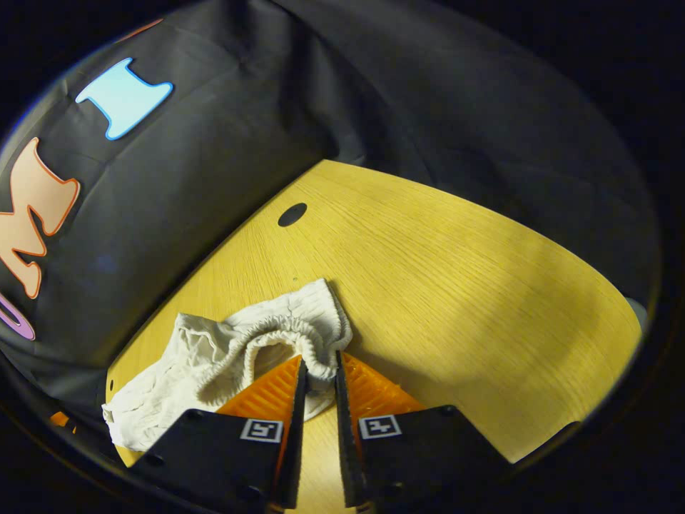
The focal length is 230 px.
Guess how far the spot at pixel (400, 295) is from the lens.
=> 0.181 meters
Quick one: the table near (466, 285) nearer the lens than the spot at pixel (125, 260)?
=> yes
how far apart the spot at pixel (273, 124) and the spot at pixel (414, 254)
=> 0.380 meters
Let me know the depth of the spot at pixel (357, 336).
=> 0.172 meters
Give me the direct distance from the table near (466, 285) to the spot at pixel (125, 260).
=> 0.561 meters
